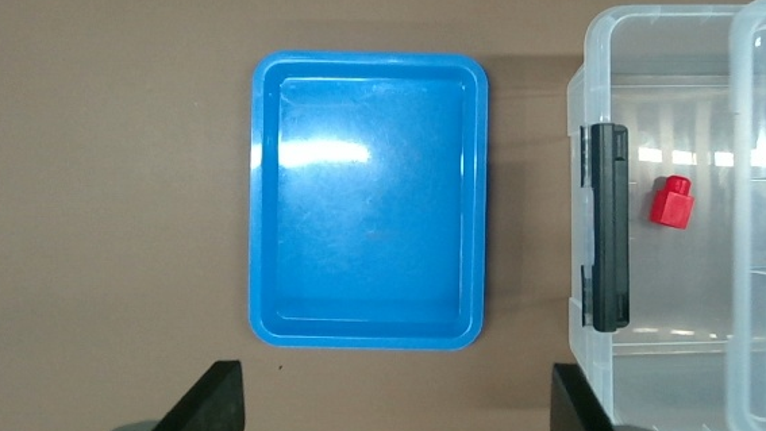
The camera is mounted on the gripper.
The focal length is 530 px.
If held right in front of the wrist camera, which would block more of the view, the red block @ (673, 203) or the blue tray @ (366, 254)?
Answer:
the blue tray
If the blue tray @ (366, 254) were laid flat and centered on top of the red block @ (673, 203), would it overhang the edges?
Answer:
yes
